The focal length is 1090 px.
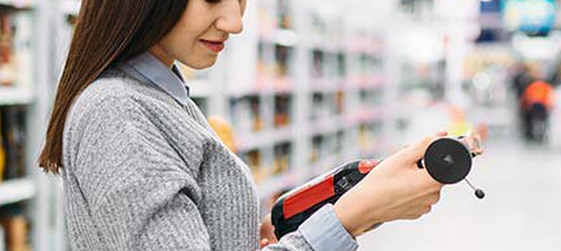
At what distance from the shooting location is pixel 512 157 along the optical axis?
1756 cm

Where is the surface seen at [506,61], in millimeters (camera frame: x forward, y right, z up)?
(27013, 5561, 1577)

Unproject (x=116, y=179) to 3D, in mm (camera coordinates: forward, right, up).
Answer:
(1248, -187, -61)

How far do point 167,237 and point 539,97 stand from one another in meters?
19.3

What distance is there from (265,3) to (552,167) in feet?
28.2

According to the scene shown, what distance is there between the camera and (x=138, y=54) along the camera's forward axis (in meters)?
1.38

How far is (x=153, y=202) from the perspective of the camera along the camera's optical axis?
1232 millimetres

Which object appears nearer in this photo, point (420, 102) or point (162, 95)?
point (162, 95)

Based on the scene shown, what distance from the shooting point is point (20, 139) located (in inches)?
173

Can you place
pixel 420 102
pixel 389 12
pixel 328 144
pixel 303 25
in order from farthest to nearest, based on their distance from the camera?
pixel 420 102 > pixel 389 12 > pixel 328 144 > pixel 303 25

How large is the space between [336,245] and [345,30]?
35.1ft

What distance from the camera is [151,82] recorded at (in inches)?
53.9

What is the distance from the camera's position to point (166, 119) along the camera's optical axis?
1.32 metres

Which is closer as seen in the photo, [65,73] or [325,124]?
[65,73]

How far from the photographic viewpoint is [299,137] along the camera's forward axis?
9298 millimetres

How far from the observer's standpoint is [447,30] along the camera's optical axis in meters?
24.1

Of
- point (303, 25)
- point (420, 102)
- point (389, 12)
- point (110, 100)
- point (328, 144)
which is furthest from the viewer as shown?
point (420, 102)

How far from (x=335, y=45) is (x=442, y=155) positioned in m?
9.87

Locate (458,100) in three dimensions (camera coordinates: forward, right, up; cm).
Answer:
(2275, 369, 52)

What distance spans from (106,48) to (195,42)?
11cm

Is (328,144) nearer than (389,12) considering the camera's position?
Yes

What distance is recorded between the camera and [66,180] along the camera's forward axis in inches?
53.1

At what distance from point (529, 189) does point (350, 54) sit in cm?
255
